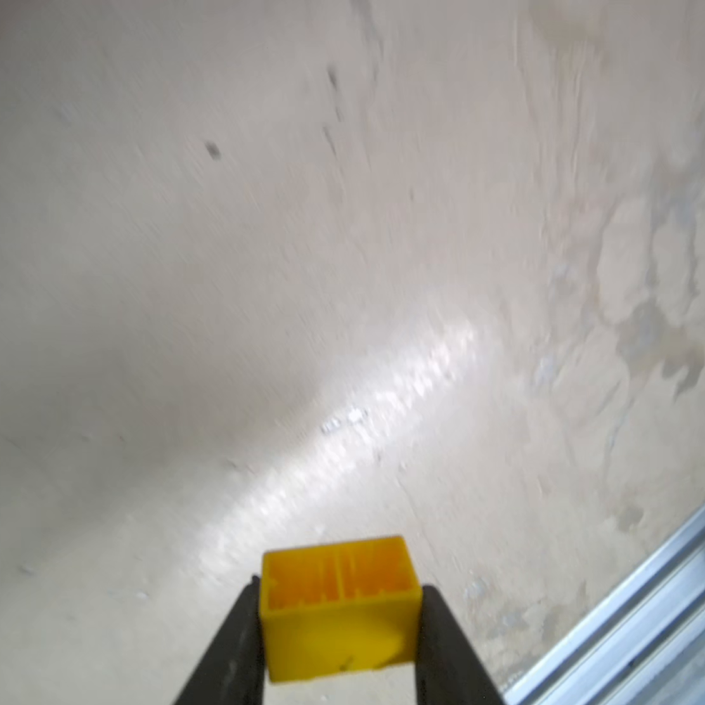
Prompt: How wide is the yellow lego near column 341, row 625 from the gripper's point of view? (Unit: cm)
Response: ~3.1 cm

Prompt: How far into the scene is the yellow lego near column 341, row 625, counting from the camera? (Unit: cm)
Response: ~8.1 cm

